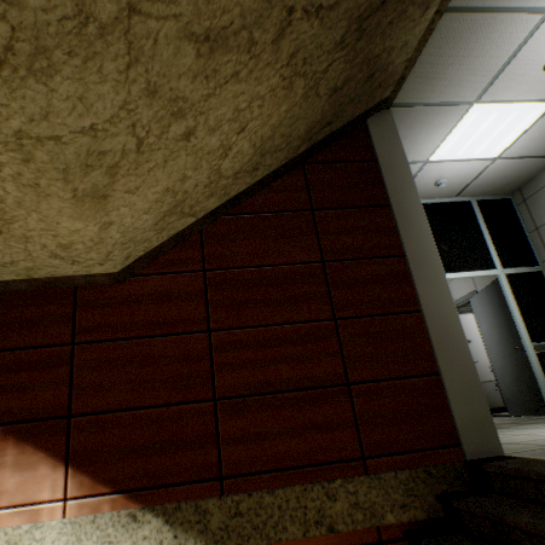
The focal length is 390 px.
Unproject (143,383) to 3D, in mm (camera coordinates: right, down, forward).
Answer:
(-939, 798, 2734)

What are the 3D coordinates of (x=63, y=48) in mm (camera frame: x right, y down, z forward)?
(-721, -769, 1263)

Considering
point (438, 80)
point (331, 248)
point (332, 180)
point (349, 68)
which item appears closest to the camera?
point (349, 68)

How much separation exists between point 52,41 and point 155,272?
1996mm

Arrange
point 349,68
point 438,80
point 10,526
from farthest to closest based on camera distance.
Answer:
point 438,80
point 349,68
point 10,526

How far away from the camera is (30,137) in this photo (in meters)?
1.44

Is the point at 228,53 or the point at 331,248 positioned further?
the point at 331,248

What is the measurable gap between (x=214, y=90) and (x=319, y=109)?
1268mm

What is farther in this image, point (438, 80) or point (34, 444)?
point (438, 80)

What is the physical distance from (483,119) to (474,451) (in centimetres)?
357

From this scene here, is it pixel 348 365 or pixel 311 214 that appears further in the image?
pixel 311 214

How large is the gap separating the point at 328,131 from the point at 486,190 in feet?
12.8

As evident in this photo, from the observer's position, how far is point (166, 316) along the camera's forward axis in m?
2.94

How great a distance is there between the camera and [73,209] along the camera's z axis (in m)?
1.94

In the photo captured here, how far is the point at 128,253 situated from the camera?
8.79ft

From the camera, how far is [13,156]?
1520mm

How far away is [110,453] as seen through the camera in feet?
8.34

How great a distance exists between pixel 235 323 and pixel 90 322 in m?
1.10

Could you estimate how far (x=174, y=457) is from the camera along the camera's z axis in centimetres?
260

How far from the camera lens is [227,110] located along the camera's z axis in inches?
86.4

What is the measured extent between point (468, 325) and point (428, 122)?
19.7ft

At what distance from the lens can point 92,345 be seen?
2.77 m

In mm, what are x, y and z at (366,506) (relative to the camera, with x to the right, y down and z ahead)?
(615, 1559, 2660)
